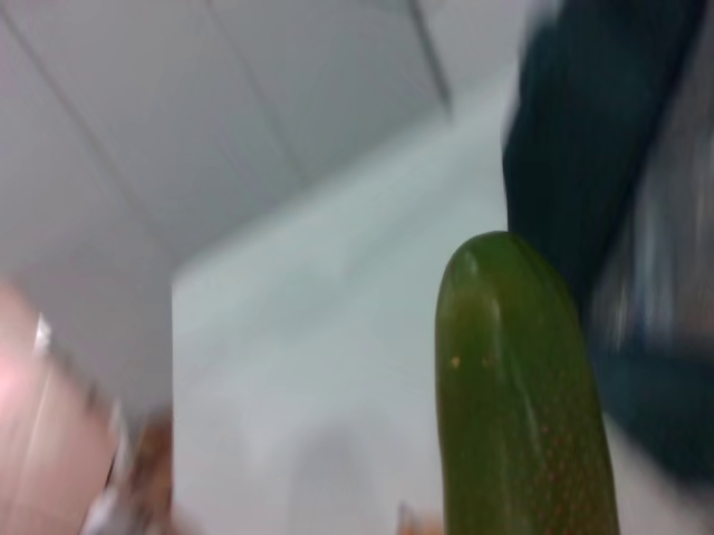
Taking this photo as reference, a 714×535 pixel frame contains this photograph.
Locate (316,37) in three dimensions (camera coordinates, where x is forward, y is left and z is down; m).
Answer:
(1.393, 0.099, -0.478)

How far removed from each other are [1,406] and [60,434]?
1.387ft

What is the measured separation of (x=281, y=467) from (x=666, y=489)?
274mm

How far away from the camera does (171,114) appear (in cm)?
143.4

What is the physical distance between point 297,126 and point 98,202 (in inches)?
18.63

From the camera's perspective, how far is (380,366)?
57.1 cm

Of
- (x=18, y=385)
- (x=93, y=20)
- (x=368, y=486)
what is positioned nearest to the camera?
(x=368, y=486)

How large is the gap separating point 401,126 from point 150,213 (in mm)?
603

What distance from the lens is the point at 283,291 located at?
2.401 ft

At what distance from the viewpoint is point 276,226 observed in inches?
33.91

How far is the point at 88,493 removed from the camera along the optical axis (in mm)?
1756

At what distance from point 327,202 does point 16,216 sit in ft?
3.176

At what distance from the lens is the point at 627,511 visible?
0.378 metres

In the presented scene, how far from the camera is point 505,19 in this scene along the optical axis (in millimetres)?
974

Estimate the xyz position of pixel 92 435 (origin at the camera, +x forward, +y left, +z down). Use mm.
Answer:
(1960, 783, 476)

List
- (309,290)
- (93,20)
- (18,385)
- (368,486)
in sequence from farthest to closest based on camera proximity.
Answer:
1. (18,385)
2. (93,20)
3. (309,290)
4. (368,486)

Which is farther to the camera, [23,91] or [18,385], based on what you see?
[18,385]

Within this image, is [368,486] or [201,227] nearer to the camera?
[368,486]

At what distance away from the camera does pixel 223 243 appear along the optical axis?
5.281 feet

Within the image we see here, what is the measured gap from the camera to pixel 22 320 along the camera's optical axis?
2.760 m

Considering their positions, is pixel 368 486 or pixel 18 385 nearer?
pixel 368 486

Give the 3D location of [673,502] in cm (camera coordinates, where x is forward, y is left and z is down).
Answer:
(37.3, -16.9, 12.7)

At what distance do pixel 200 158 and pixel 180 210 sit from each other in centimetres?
13.6
